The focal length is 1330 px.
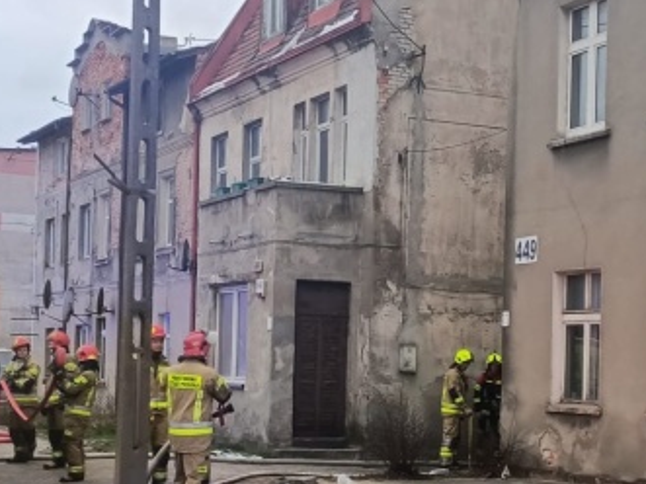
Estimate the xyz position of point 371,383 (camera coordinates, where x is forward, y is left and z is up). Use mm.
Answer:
(22007, -813, -2353)

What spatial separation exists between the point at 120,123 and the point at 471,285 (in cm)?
1295

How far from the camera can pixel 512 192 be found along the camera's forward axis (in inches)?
683

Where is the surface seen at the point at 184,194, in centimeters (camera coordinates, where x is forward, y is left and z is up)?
(2980, 307, 105)

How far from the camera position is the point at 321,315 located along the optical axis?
72.9ft

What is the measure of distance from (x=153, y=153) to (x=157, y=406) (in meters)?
2.93

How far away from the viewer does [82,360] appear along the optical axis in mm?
16439

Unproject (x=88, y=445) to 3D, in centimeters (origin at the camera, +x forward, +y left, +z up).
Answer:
(2158, 380, -332)

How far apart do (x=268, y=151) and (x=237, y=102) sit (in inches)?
80.3

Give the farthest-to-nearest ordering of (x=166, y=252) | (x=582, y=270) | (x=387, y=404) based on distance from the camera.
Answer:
(x=166, y=252) > (x=387, y=404) > (x=582, y=270)

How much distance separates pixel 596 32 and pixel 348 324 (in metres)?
7.91

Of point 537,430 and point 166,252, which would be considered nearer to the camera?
point 537,430

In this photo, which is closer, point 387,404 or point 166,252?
point 387,404

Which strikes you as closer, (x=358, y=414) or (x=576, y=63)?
(x=576, y=63)

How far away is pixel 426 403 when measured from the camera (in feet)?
72.5

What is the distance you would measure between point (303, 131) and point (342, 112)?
57.0 inches

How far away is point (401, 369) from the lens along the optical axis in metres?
21.9

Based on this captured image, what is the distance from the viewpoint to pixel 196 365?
11.5 m

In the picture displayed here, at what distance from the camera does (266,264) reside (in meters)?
22.0

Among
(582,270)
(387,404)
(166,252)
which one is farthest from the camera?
(166,252)

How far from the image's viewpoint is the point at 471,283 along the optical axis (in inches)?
894

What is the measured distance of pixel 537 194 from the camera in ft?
55.1

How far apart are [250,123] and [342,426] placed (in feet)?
24.1
